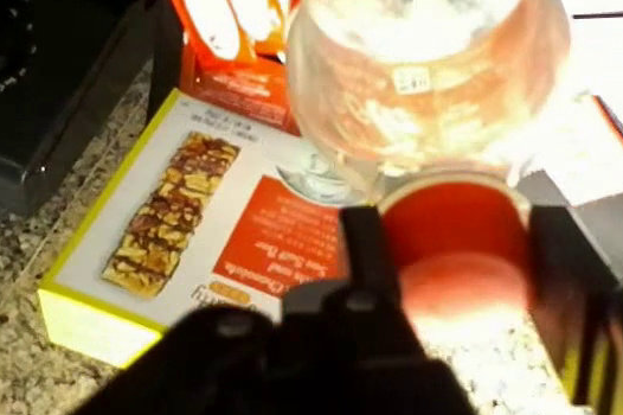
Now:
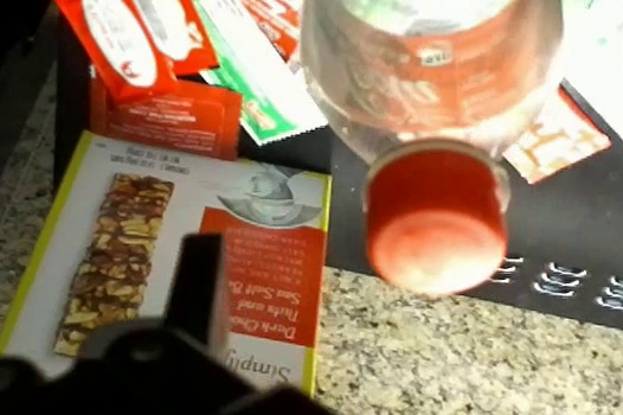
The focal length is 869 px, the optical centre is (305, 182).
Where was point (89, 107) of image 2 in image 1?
[180, 68]
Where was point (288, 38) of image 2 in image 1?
hidden
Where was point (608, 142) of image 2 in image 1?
out of view
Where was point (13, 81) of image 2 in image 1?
[132, 30]
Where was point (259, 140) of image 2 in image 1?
hidden
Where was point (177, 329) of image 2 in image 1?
on the gripper
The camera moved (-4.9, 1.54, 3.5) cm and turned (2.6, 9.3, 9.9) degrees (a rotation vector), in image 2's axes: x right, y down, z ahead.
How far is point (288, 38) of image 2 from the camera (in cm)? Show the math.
Match in image 1: hidden, so can't triangulate
Depth: about 40.6 cm
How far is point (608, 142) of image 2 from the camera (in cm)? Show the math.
Match in image 1: out of view, so can't triangulate
Depth: about 43.9 cm
